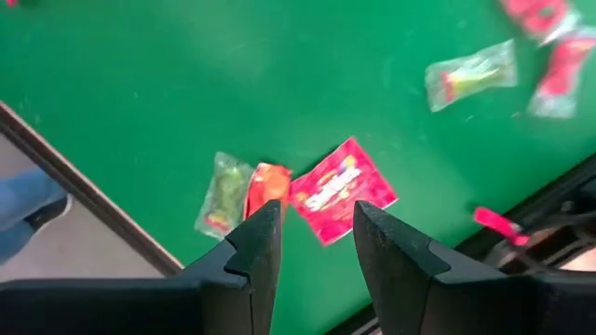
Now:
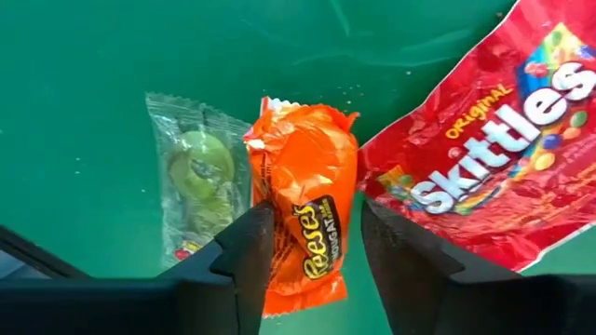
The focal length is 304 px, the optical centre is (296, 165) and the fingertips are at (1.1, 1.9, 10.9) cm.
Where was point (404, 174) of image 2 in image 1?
[305, 194]
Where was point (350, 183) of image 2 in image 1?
[287, 194]
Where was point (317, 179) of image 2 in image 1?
[276, 192]
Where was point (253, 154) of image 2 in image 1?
[256, 182]
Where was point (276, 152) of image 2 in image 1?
[264, 182]
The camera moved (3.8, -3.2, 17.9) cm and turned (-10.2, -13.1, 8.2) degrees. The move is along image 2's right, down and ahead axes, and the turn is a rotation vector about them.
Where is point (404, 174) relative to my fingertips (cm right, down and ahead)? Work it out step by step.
Same point in image 1: (305, 194)
Lens distortion: small
Without the rotation = (305, 194) rotated by (10.2, 13.1, -8.2) degrees = (376, 133)
Shift in y = 133 − 174 = -41 px
Pixels from centre = 133 − 165 = -32 px
Depth = (focal length × move down − pixels from centre × move ahead) ÷ shift = (304 × (-3.2) − (-32) × 17.9) ÷ (-41) = (-972.8 − (-572.8)) ÷ (-41) = -400 ÷ (-41) = 9.8 cm
Right of the camera = (x − centre x) × depth ÷ focal length = (404 − 296) × 9.8 ÷ 304 = 3.5 cm
Down from the camera = (y − centre y) × depth ÷ focal length = (174 − 165) × 9.8 ÷ 304 = 0.3 cm
Offset = (right, down, depth) − fingertips = (3.5, 0.3, 9.8) − (1.1, 1.9, 10.9) = (2.4, -1.6, -1.1) cm
Would closing now pinch that exact spot? no
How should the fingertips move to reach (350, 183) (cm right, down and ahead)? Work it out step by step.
Same point in image 1: (287, 194)
Lens distortion: small
Without the rotation = (287, 194) rotated by (10.2, 13.1, -8.2) degrees = (358, 136)
Shift in y = 136 − 183 = -47 px
Pixels from centre = 136 − 165 = -29 px
Depth = (focal length × move down − pixels from centre × move ahead) ÷ shift = (304 × (-3.2) − (-29) × 17.9) ÷ (-47) = (-972.8 − (-519.1)) ÷ (-47) = -453.7 ÷ (-47) = 9.7 cm
Right of the camera = (x − centre x) × depth ÷ focal length = (350 − 296) × 9.7 ÷ 304 = 1.7 cm
Down from the camera = (y − centre y) × depth ÷ focal length = (183 − 165) × 9.7 ÷ 304 = 0.6 cm
Offset = (right, down, depth) − fingertips = (1.7, 0.6, 9.7) − (1.1, 1.9, 10.9) = (0.6, -1.3, -1.2) cm
Would closing now pinch that exact spot? maybe
